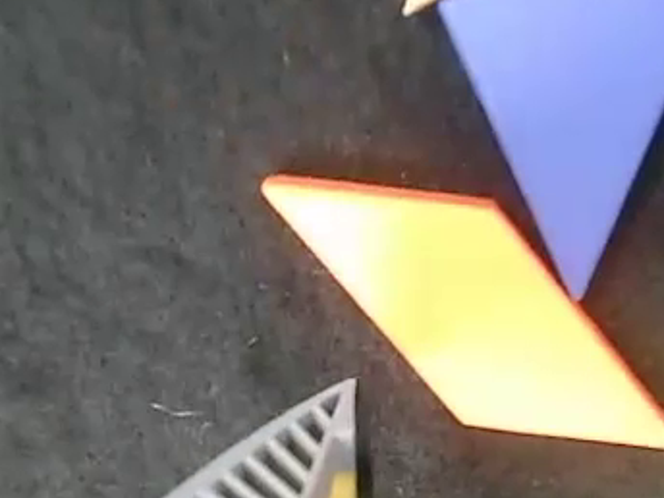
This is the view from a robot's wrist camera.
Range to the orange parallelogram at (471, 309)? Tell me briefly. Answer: Roughly 12.9cm.
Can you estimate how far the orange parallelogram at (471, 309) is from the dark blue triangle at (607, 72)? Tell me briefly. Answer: approx 3.9cm
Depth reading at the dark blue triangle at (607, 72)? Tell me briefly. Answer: Maybe 11.9cm.
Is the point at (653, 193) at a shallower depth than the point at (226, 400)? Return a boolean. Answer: true
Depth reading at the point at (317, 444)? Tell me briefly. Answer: The depth is 11.4cm.
